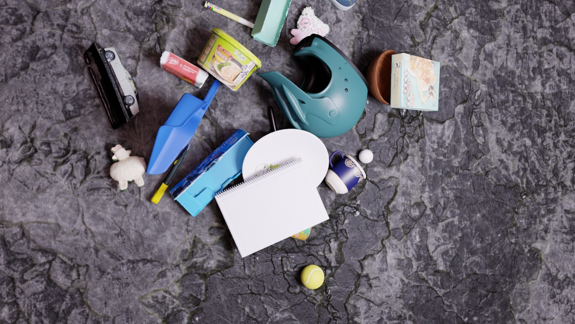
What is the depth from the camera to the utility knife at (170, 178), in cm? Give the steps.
Opposite edges: (189, 145), (153, 202)
Physical size parallel to the image plane ≈ 17.2 cm
Size in the image = √((189 − 153)² + (202 − 145)²) = 67 px
Focal length ≈ 410 px
Distance from the camera = focal length × physical size / size in the image = 410 × 17.2 / 67 = 105.3 cm
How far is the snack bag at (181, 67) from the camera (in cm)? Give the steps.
Opposite edges: (160, 57), (205, 81)
Physical size parallel to the image plane ≈ 12.4 cm
Size in the image = √((205 − 160)² + (81 − 57)²) = 51 px
Distance from the camera = focal length × physical size / size in the image = 410 × 12.4 / 51 = 99.7 cm
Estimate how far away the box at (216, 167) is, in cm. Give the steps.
Opposite edges: (180, 204), (250, 139)
Physical size parallel to the image plane ≈ 23.9 cm
Size in the image = √((250 − 180)² + (204 − 139)²) = 96 px
Distance from the camera = focal length × physical size / size in the image = 410 × 23.9 / 96 = 102.1 cm
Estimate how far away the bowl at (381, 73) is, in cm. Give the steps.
Opposite edges: (388, 49), (381, 103)
Physical size parallel to the image plane ≈ 14.9 cm
Size in the image = √((388 − 381)² + (103 − 49)²) = 54 px
Distance from the camera = focal length × physical size / size in the image = 410 × 14.9 / 54 = 113.1 cm
